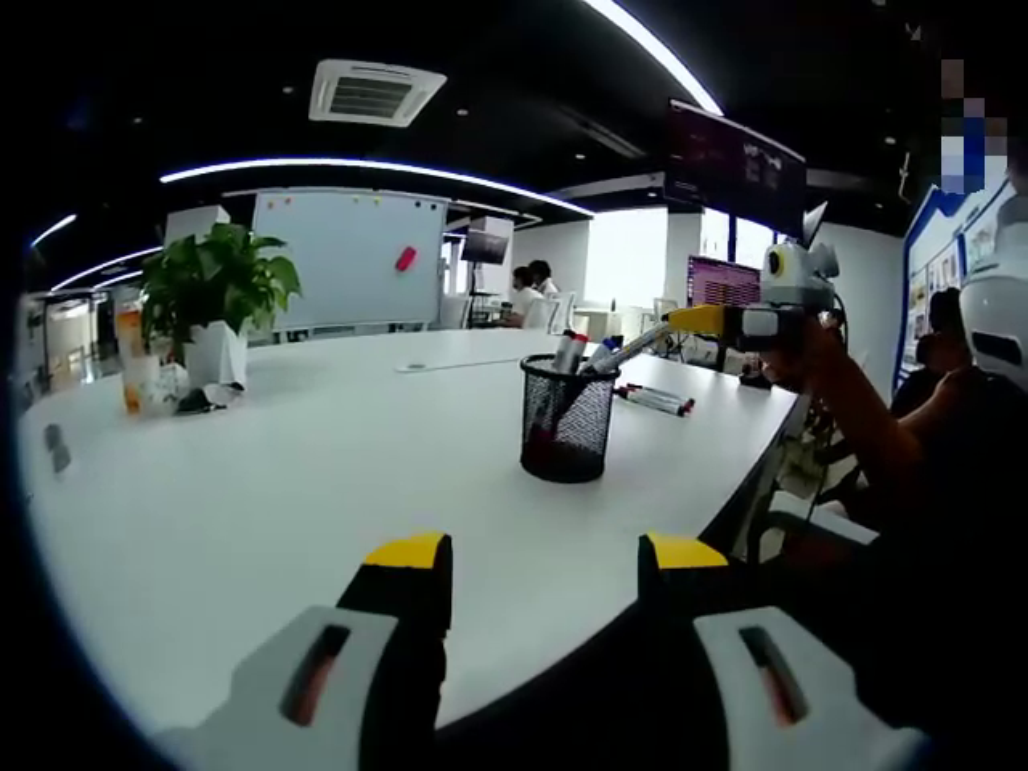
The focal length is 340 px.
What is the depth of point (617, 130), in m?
2.966
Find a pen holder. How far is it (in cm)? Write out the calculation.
Pixel: (566, 418)
Edge pixels: (522, 413), (608, 427)
Size in the image = sqrt((608 - 522)^2 + (427 - 413)^2) = 87 px
True size ≈ 7.7 cm
Depth = focal length * true size / size in the image = 340 * 7.7 / 87 = 30.1 cm
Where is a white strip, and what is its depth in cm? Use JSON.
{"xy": [297, 161], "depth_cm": 249.7}
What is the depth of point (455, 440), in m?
0.363
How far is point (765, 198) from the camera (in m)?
0.839
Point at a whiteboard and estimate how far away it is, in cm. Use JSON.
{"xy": [347, 236], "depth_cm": 115.5}
